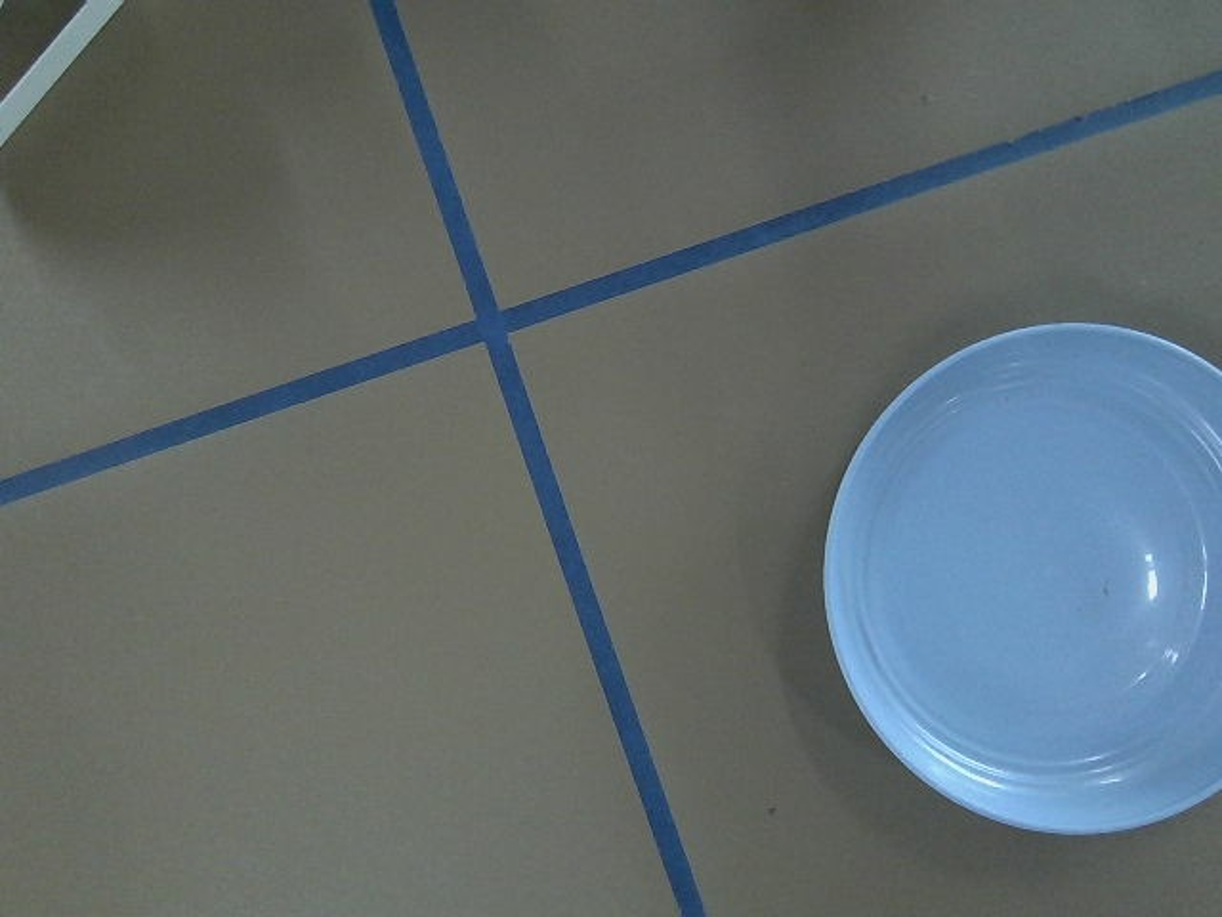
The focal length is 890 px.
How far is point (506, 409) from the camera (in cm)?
36.7
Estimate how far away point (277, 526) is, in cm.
36.5
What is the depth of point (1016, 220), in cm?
37.2
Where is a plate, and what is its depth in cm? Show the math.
Location: (1024, 535)
Edge pixels: (1023, 329), (1023, 826)
Span in the image = 826 - 329 = 497 px
True span ~ 19.5 cm
Distance from the camera = focal length * true span / span in the image = 890 * 19.5 / 497 = 34.9 cm
